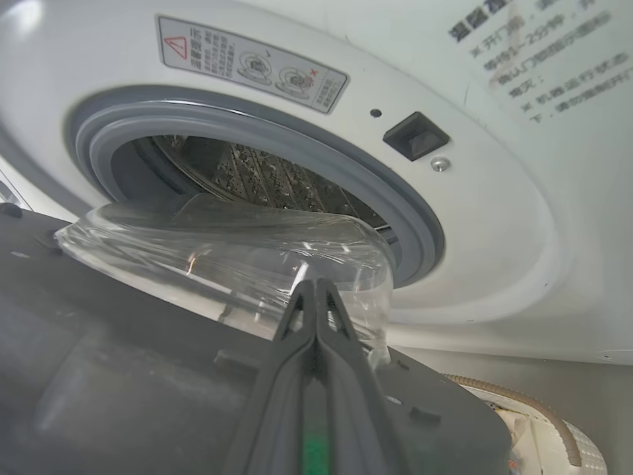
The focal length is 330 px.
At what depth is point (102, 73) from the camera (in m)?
0.170

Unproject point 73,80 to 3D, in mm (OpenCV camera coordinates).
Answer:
(-142, -92, 178)

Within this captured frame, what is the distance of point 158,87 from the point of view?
6.73 inches

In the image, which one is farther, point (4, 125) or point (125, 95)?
point (4, 125)

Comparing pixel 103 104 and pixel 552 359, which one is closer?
pixel 103 104

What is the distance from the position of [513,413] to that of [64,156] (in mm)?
587

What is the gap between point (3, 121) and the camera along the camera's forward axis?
0.225 metres

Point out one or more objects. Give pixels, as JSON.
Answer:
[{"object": "washing machine door", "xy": [14, 330]}]

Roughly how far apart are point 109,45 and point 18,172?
21.9 cm

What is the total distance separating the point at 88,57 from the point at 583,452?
496mm

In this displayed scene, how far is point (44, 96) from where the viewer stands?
0.195 m

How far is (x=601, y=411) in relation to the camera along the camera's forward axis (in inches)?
15.02

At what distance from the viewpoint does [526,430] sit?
427 mm

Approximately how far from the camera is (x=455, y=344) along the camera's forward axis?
1.534 feet

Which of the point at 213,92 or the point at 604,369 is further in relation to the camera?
the point at 604,369

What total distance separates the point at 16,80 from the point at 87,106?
43 mm

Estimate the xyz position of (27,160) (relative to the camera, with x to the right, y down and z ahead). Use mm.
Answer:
(-261, -69, 272)

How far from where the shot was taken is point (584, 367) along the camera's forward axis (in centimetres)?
41.0
